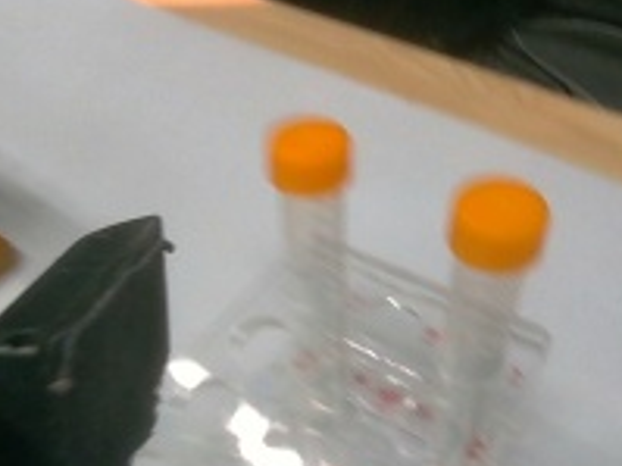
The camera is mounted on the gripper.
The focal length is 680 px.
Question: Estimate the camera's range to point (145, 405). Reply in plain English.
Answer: Measured from the camera, point (145, 405) is 3.5 in away.

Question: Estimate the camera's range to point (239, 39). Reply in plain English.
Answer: Measured from the camera, point (239, 39) is 19.0 in away.

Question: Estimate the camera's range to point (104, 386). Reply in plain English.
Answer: Measured from the camera, point (104, 386) is 3.0 in away.

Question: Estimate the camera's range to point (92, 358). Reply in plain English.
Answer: Measured from the camera, point (92, 358) is 2.9 in away.

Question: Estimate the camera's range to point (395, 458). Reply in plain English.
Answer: Measured from the camera, point (395, 458) is 9.1 in away.

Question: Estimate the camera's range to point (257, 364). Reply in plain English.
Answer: Measured from the camera, point (257, 364) is 10.4 in away.

